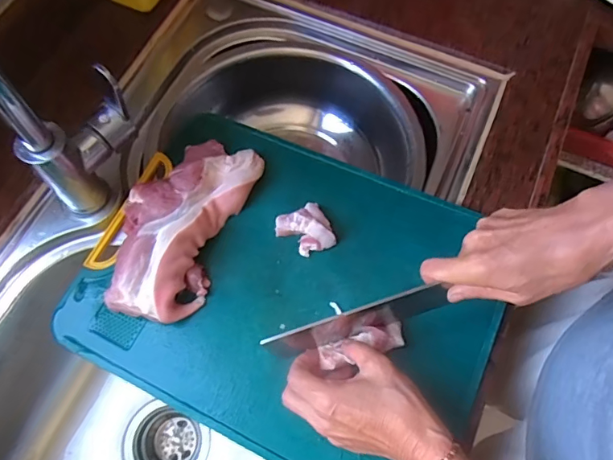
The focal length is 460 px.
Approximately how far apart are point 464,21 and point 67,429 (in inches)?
28.94

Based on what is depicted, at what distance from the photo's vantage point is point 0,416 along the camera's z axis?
1.747 ft

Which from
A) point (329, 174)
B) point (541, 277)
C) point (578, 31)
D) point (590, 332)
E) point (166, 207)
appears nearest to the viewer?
point (541, 277)

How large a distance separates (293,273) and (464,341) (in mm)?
173

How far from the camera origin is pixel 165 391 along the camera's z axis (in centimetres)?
42.4

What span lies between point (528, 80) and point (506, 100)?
0.043 metres

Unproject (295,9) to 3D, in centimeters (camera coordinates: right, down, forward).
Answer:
(-1.4, -28.6, 59.8)

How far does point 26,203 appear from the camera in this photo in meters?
0.486

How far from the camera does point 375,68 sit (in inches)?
23.47

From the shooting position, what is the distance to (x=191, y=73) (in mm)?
572

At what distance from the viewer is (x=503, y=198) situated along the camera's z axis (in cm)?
48.9

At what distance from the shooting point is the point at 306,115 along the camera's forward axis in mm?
640

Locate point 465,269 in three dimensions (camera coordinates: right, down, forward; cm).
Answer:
(11.4, 2.8, 33.1)

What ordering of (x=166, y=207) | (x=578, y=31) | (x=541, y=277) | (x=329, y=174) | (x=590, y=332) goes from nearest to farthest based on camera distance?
1. (x=541, y=277)
2. (x=590, y=332)
3. (x=166, y=207)
4. (x=329, y=174)
5. (x=578, y=31)

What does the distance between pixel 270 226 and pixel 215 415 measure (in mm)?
189

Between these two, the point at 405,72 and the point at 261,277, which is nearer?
the point at 261,277

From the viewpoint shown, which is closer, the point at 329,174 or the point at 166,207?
the point at 166,207

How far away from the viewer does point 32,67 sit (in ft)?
1.697

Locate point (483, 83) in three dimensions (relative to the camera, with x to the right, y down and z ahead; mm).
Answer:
(216, -179, 564)

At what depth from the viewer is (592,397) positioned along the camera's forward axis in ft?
1.049

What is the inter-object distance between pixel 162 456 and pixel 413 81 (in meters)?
0.601

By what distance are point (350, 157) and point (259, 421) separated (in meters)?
0.355

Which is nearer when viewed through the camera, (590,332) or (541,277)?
(541,277)
